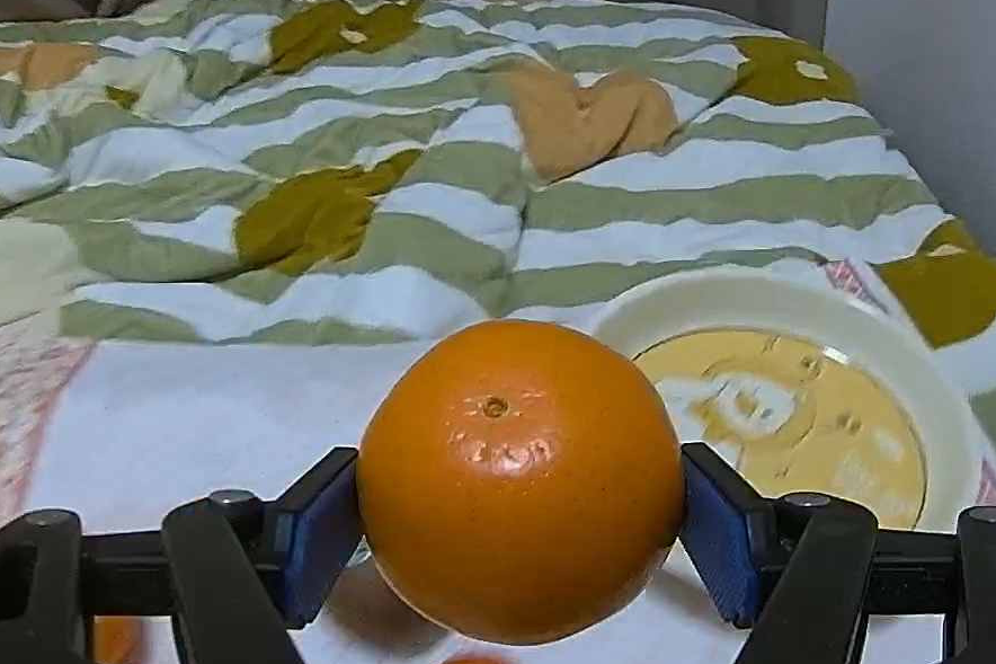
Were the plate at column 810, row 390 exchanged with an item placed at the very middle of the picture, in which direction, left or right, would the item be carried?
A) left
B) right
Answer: B
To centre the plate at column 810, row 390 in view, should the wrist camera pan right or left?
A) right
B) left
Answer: A
